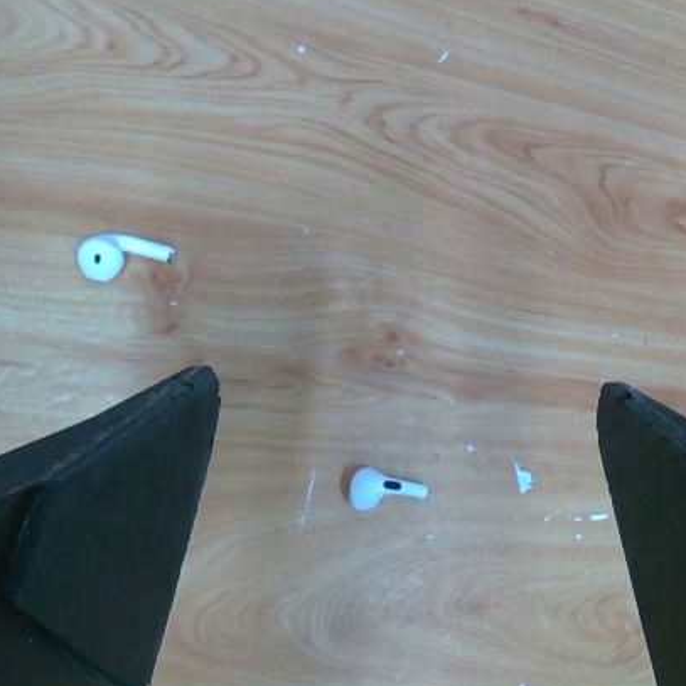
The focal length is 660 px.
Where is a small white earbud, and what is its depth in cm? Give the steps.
Position in the image: (371, 486)
Opposite edges: (349, 488), (427, 488)
Apparent span = 427 - 349 = 78 px
Physical span ≈ 3.3 cm
Depth = focal length × physical span / apparent span = 660 × 3.3 / 78 = 27.9 cm
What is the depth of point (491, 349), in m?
0.289
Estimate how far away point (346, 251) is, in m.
0.274
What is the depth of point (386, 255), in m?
0.279
